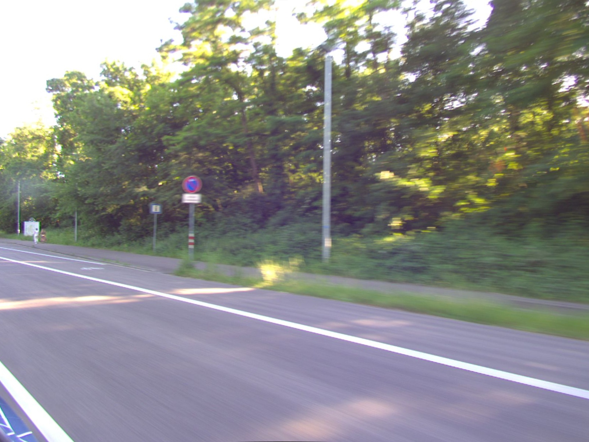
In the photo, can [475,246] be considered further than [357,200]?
No

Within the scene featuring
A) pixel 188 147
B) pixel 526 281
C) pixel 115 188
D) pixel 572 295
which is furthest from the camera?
pixel 115 188

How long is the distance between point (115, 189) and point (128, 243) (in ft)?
13.6

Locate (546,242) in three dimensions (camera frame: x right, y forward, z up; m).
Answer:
(7.42, 11.02, -0.63)

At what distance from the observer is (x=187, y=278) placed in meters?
12.5

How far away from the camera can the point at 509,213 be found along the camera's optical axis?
1267cm

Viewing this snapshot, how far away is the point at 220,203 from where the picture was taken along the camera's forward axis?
21950mm

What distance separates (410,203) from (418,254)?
3.91 m

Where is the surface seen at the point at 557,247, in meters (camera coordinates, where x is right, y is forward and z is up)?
(7.39, 10.51, -0.72)

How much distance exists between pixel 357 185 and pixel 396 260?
6399mm

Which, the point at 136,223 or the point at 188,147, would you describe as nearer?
the point at 188,147

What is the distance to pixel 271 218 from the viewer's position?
21437mm

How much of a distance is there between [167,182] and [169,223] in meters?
3.04

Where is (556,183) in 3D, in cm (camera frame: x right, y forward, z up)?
(760, 1086, 105)

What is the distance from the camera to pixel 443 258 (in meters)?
11.6

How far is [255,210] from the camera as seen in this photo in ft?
67.7

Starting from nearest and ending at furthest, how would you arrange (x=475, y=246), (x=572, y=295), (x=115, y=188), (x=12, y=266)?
(x=572, y=295) → (x=475, y=246) → (x=12, y=266) → (x=115, y=188)

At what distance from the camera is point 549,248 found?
35.7 ft

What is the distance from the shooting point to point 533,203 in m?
12.5

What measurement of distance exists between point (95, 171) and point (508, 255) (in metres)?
25.9

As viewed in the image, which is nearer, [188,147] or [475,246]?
[475,246]

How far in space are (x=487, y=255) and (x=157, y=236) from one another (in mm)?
19496

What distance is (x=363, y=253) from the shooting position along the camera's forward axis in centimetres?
1369
